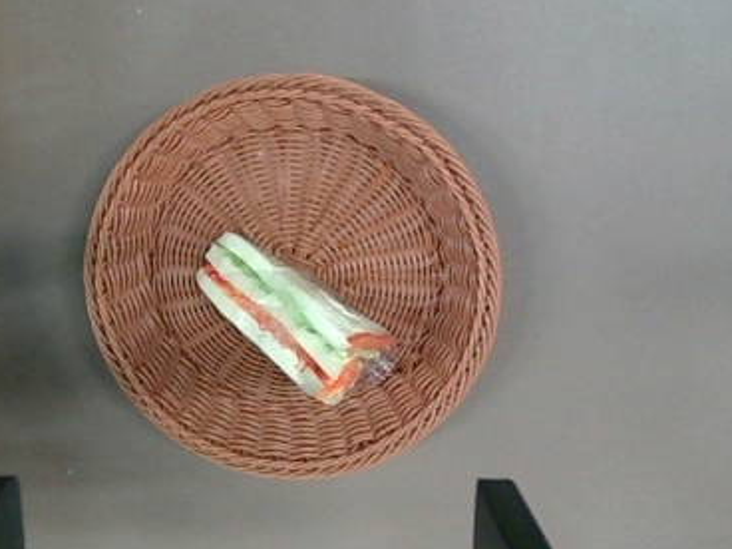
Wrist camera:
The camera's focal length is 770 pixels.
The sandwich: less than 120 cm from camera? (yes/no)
yes

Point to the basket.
(148, 353)

